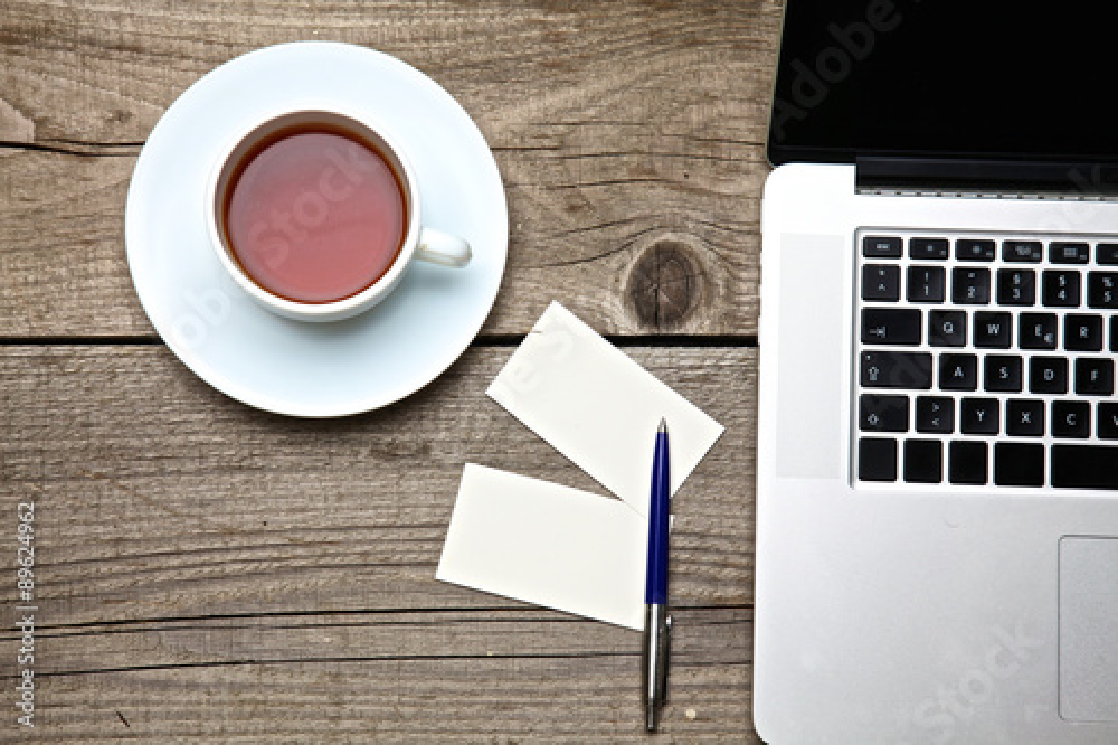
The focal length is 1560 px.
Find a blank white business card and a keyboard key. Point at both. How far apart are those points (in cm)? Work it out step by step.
Blank white business card: pixel (600, 406), depth ~ 66.6 cm
Keyboard key: pixel (897, 370), depth ~ 63.8 cm
Gap in the image plane ~ 12.2 cm
Depth gap = 66.6 - 63.8 = 2.8 cm
Distance = sqrt(gap in the image plane**2 + depth gap**2) = sqrt(12.2**2 + 2.8**2) = 12.5 cm
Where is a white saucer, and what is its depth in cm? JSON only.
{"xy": [282, 343], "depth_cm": 64.4}
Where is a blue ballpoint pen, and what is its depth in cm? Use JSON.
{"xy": [658, 585], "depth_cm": 65.2}
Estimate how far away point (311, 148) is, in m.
0.634
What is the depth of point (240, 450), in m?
0.666
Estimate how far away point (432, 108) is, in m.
0.655
